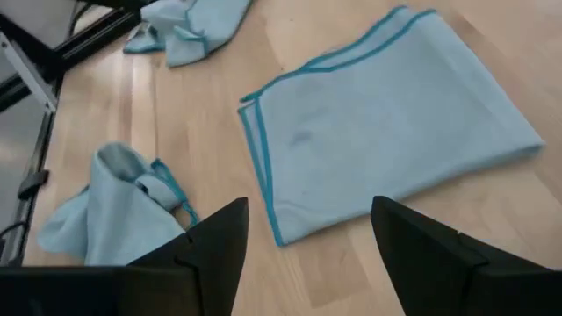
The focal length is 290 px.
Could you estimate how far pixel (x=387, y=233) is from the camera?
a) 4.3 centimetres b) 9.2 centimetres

b

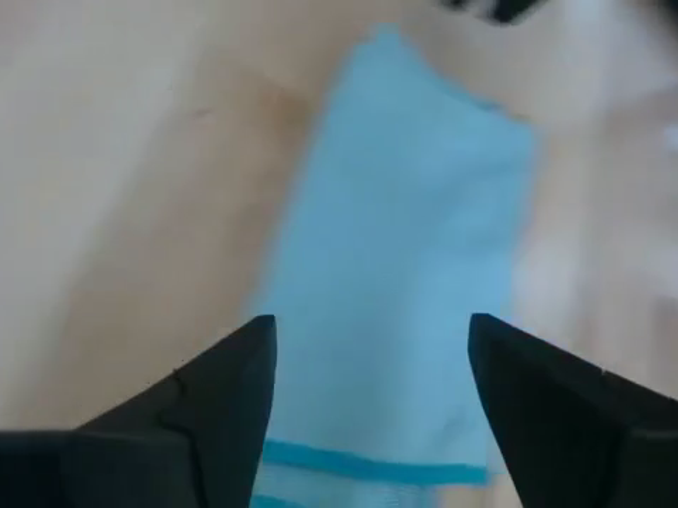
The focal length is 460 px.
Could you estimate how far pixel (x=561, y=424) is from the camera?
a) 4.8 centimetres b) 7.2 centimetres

b

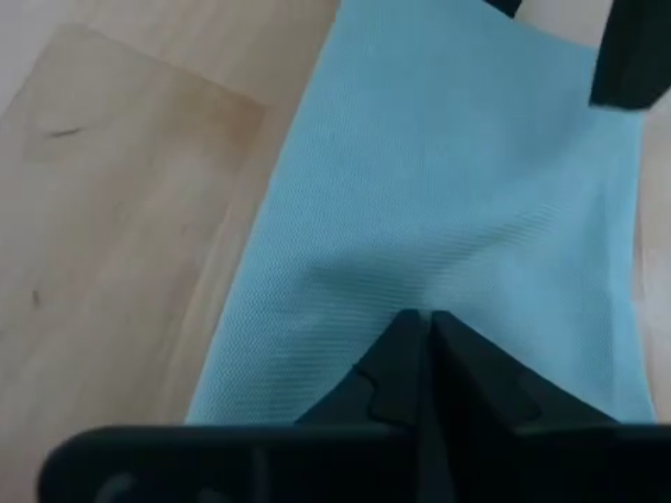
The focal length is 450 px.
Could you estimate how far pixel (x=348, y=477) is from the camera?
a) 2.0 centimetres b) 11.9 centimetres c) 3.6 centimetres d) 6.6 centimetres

c

